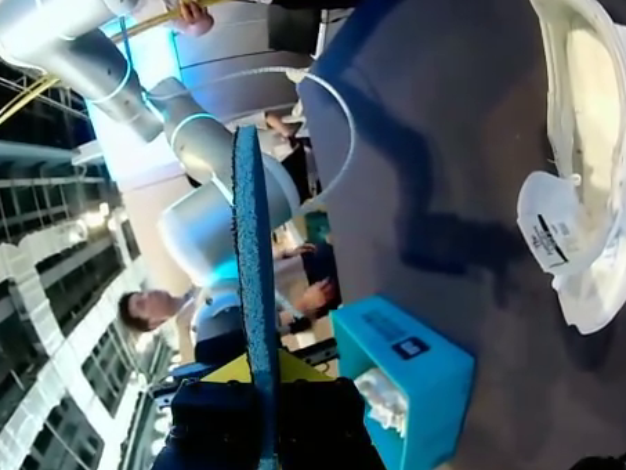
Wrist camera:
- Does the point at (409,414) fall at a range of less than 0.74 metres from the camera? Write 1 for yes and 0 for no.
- 1
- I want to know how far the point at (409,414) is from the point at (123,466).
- Taking depth into account, the point at (409,414) and the point at (123,466) are 5.853 metres apart.
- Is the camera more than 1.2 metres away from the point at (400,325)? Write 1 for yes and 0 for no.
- 0
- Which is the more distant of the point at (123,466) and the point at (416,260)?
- Of the point at (123,466) and the point at (416,260), the one sitting further away is the point at (123,466).
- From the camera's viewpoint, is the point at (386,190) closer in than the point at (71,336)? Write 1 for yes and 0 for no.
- 1
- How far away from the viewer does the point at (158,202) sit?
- The photo places the point at (158,202) at a depth of 2.033 metres.
